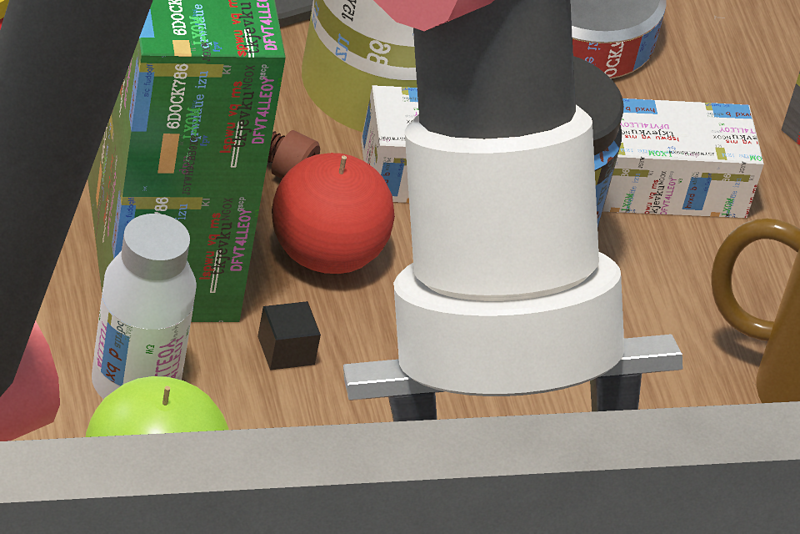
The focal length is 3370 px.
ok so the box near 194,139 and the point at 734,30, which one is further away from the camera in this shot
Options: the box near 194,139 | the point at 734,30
the point at 734,30
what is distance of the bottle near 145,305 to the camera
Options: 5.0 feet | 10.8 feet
5.0 feet
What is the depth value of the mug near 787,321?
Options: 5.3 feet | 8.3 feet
5.3 feet
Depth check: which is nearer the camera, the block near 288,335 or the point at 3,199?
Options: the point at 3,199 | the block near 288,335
the point at 3,199
